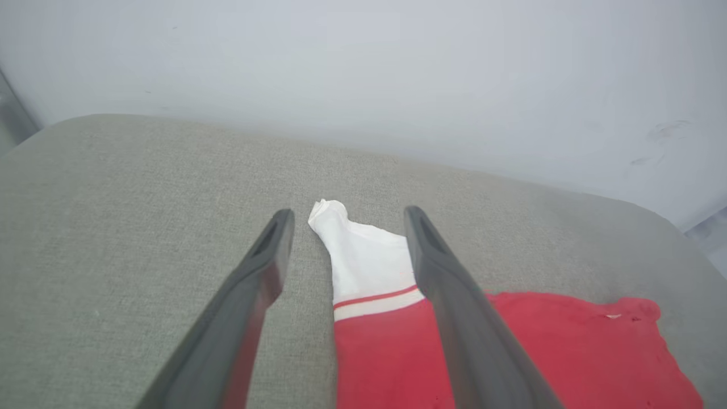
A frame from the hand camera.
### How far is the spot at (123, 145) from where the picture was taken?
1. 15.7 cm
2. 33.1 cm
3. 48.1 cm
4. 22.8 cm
2

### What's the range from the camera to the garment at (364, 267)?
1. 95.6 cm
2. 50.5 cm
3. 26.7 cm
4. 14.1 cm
3

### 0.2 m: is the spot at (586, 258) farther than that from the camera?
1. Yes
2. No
1

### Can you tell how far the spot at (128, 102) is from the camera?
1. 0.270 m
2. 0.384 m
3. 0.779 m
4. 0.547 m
4

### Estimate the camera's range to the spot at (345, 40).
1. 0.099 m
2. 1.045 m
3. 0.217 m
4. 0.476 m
4

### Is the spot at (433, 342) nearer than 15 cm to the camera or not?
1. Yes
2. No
2

